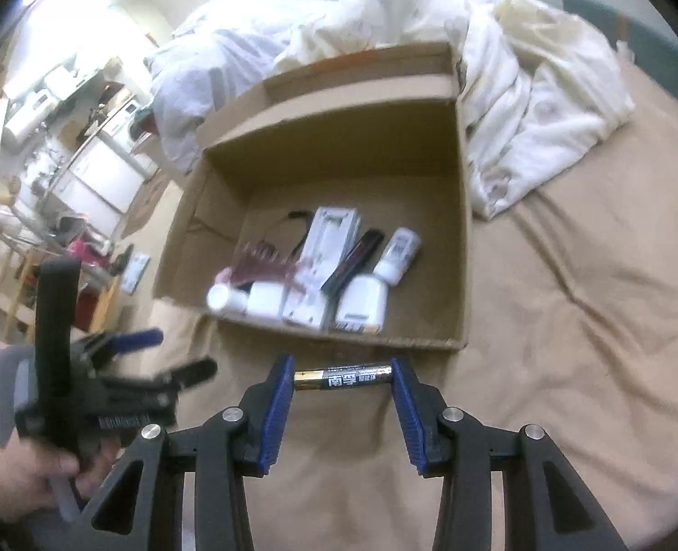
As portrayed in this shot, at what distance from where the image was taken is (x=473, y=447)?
0.058 m

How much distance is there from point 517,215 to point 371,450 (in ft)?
0.872

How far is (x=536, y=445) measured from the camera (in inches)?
2.10

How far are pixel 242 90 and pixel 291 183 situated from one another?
1.358 ft

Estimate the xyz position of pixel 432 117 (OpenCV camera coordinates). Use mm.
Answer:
(76, -131, 195)

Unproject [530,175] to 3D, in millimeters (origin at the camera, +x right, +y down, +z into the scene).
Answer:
(204, -111, 237)

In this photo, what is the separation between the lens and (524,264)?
0.224 m

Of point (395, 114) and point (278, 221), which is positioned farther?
point (278, 221)

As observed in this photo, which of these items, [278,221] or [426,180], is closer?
[426,180]

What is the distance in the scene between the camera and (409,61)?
0.929ft

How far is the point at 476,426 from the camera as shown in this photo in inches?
2.58

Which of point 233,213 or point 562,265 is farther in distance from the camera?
point 233,213

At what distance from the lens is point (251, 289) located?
297 millimetres

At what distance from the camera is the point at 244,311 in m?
0.279

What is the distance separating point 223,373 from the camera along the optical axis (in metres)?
0.284

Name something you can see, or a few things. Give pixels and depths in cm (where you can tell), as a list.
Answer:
- sheet [574,340]: 17.1 cm
- cardboard box [460,231]

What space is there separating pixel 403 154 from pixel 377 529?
34.2 centimetres

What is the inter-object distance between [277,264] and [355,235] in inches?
3.35
